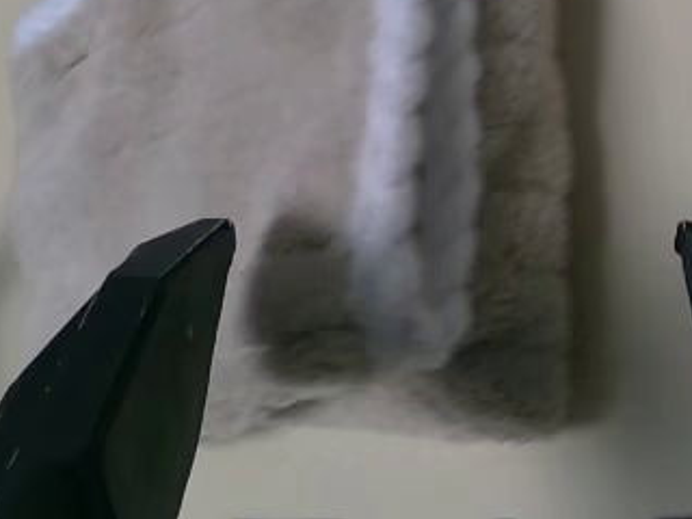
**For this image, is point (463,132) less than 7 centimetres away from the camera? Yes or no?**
no

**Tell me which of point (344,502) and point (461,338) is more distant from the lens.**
point (344,502)

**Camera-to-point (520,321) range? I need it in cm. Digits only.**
13.2

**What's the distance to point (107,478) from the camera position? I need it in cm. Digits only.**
8.3

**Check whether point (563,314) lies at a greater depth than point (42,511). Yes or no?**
yes

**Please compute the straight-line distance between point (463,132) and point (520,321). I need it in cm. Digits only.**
3.0

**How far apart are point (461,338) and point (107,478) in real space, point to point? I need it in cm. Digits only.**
5.9

